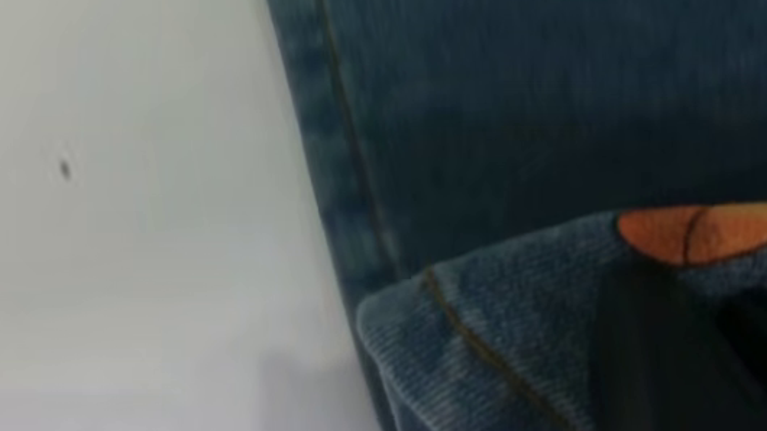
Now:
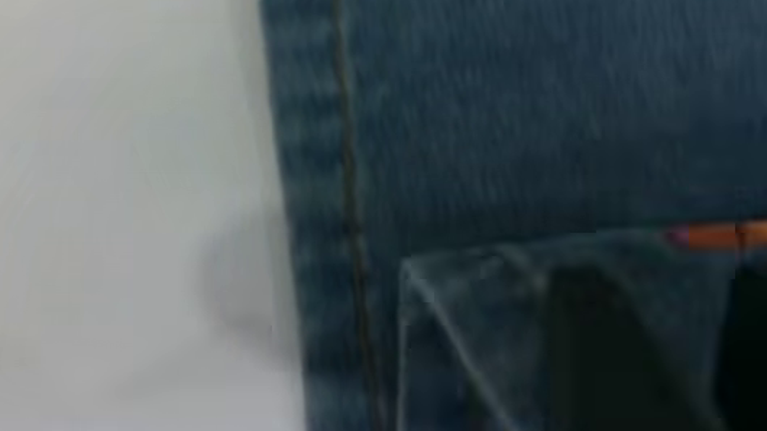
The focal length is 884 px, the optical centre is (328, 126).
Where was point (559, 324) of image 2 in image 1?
on the gripper
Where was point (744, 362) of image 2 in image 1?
on the gripper
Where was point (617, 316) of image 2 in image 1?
on the gripper
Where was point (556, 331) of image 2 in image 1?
on the gripper
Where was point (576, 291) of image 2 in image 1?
on the gripper
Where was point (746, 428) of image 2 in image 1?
on the gripper
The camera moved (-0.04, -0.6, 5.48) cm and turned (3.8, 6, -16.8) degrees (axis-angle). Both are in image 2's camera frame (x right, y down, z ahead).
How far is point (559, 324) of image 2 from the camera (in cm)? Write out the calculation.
In image 1: it moves with the camera, so can't triangulate
Depth by eye ≈ 11.7 cm
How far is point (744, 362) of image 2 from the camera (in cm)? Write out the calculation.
In image 1: it moves with the camera, so can't triangulate
Depth by eye ≈ 10.6 cm
